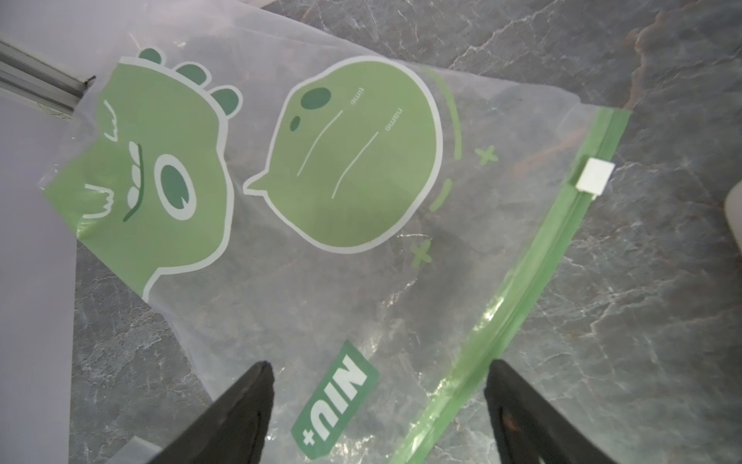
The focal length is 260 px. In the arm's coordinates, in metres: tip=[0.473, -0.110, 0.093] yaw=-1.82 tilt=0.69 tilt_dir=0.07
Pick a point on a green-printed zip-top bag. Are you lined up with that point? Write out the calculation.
Green-printed zip-top bag: pixel (281, 289)
Where the gripper would land if lowered vertically: (404, 333)
Error right in the picture ≈ -0.092 m
Error up in the picture ≈ 0.025 m
Picture right, in the arm's axes = (cos(yaw), sin(yaw)) = (cos(-1.82), sin(-1.82)) = (-0.247, -0.969)
Picture up, in the arm's axes = (-sin(yaw), cos(yaw)) = (0.969, -0.247)
Move = error right × picture right + error up × picture up = -0.092 × (-0.247, -0.969) + 0.025 × (0.969, -0.247) = (0.047, 0.083) m
Target = tip + move = (0.473, -0.110) + (0.047, 0.083) = (0.520, -0.027) m
Distance to move = √(0.047² + 0.083²) = 0.095 m
Lined up (within 0.02 m)? 0.095 ≥ 0.02, so no
